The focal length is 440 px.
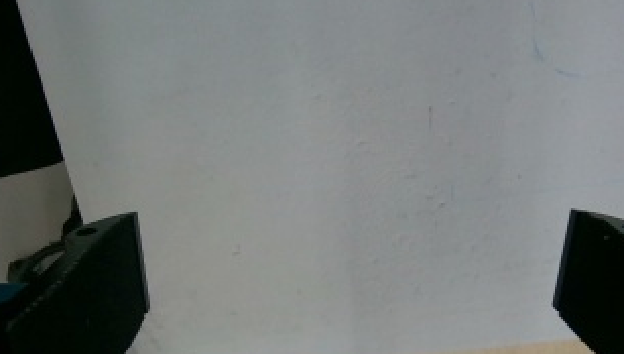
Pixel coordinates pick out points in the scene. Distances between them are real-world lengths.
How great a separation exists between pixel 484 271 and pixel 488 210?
4.5 centimetres

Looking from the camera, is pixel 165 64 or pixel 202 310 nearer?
pixel 165 64

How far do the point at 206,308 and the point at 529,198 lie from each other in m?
0.235

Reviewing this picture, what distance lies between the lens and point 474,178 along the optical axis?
292mm

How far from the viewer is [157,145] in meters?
0.280

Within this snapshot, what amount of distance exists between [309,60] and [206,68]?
0.206 ft

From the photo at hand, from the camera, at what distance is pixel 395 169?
28.9 cm

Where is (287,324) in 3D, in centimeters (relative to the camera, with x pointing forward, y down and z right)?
(31.5, 10.7, -1.8)

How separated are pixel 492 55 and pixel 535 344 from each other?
22.6cm

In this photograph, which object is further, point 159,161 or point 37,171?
point 37,171

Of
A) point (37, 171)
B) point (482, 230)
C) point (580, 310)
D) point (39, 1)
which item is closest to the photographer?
point (580, 310)

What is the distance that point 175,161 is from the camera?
283 mm

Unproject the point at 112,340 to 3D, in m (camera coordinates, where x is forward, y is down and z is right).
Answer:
(0.082, 0.032, -0.039)

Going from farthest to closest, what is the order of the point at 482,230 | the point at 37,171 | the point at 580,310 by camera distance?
the point at 37,171
the point at 482,230
the point at 580,310

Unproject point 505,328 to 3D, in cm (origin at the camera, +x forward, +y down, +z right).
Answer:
(32.1, 11.2, 14.2)

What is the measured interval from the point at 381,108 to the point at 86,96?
0.182 m

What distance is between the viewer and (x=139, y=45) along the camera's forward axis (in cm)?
26.4

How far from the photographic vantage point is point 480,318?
1.046 ft

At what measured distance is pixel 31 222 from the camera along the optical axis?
35.50 inches

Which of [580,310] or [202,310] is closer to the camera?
[580,310]

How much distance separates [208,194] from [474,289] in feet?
0.650

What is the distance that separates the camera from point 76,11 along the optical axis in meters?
0.258

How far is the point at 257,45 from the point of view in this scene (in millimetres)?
266
